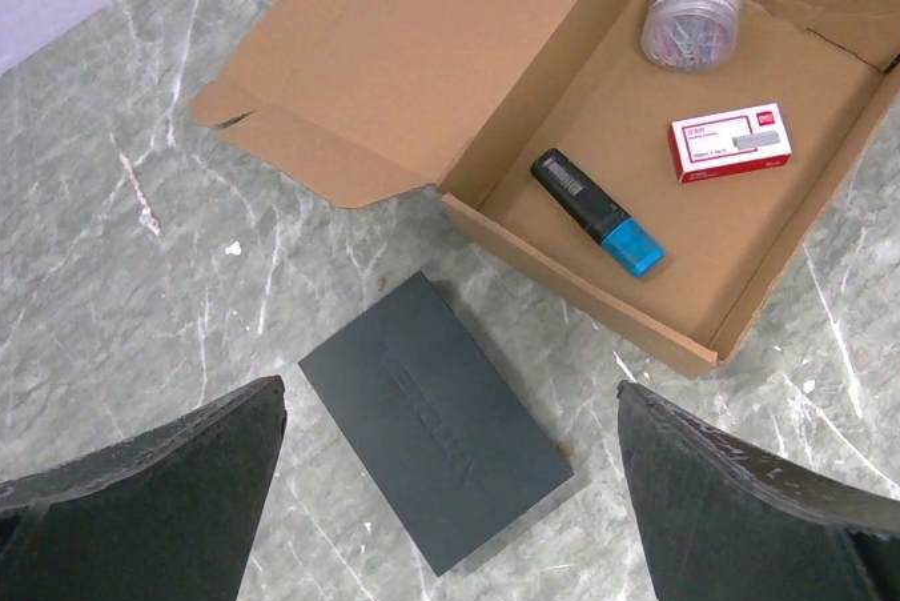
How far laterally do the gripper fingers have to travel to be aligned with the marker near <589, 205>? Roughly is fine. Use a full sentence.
Relative to the jaws, the side-to-side position of the marker near <589, 205> is 8 cm right.

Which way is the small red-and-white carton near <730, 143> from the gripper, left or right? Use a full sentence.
Relative to the gripper, the small red-and-white carton near <730, 143> is on the right.

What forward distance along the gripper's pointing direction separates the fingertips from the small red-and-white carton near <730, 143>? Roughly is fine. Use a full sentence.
The forward offset of the small red-and-white carton near <730, 143> from the gripper's fingertips along the gripper's pointing direction is 24 cm.

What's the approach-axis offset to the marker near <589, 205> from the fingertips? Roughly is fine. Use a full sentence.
The approach depth from the fingertips to the marker near <589, 205> is about 22 cm.

